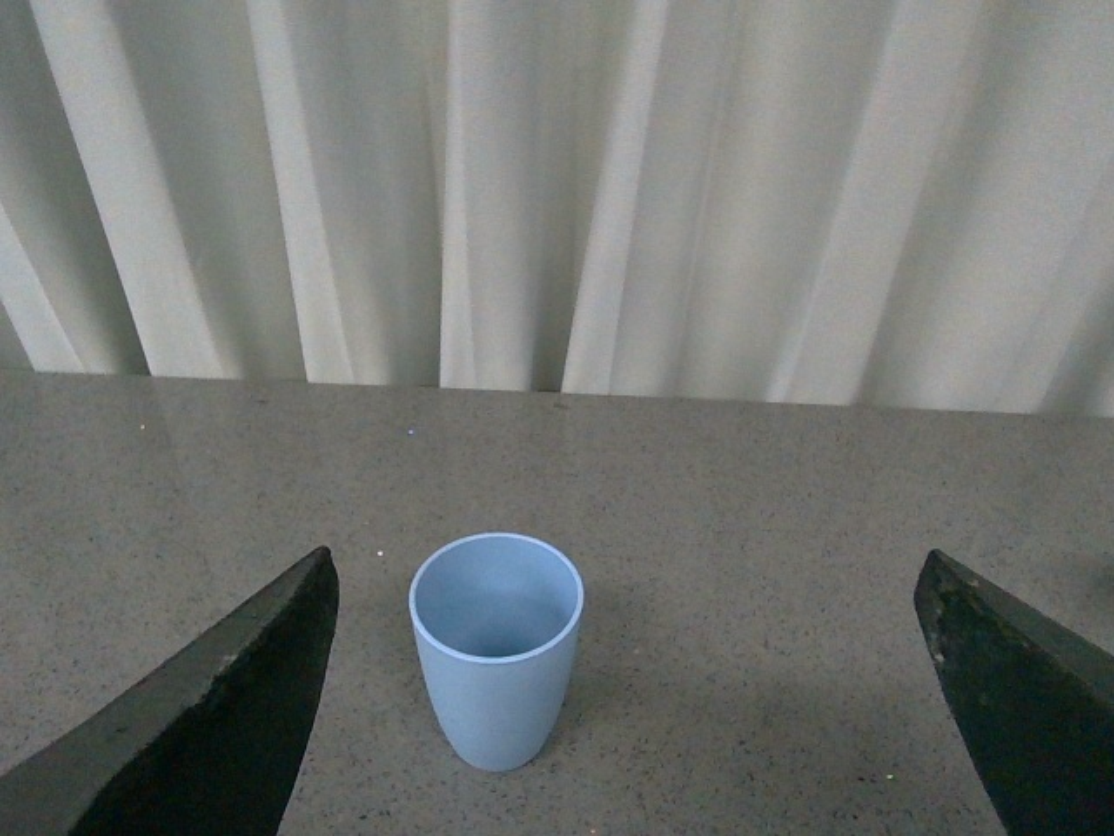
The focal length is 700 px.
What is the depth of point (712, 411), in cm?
66.3
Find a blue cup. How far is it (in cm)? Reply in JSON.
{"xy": [496, 600], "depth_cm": 36.8}
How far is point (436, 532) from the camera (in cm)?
50.0
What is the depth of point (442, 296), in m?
0.62
